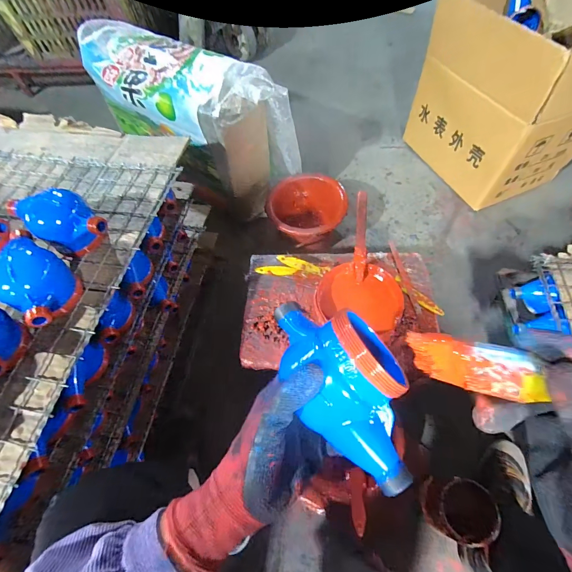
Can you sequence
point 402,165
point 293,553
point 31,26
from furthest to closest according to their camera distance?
point 31,26
point 402,165
point 293,553

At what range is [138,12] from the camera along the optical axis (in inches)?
55.47

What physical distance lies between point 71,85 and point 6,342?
1.86 m

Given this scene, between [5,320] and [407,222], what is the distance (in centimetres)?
97.3

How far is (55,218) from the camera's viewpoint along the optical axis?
46.4 cm

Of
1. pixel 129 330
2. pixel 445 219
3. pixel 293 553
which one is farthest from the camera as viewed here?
pixel 445 219

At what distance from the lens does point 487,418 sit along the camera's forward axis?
0.623 ft

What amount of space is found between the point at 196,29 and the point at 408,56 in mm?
941

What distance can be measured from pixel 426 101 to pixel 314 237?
60.6 centimetres

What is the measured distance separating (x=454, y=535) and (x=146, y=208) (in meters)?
0.75

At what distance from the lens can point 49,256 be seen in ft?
1.43

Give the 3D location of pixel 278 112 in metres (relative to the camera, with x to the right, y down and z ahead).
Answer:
(-0.018, -0.432, 0.784)

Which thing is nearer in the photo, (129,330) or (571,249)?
(129,330)

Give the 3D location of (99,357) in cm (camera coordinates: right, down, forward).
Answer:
(-29.0, 11.1, 49.0)

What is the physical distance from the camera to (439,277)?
88.8 centimetres

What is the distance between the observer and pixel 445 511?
532 mm

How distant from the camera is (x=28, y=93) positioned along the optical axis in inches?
72.58

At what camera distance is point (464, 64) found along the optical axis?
82.4 centimetres

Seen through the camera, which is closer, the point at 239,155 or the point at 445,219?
the point at 239,155

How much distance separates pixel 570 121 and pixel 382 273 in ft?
2.24

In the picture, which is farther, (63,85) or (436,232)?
(63,85)

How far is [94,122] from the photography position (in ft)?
6.35

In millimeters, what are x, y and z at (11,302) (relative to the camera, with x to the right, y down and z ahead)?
(-345, 20, 397)
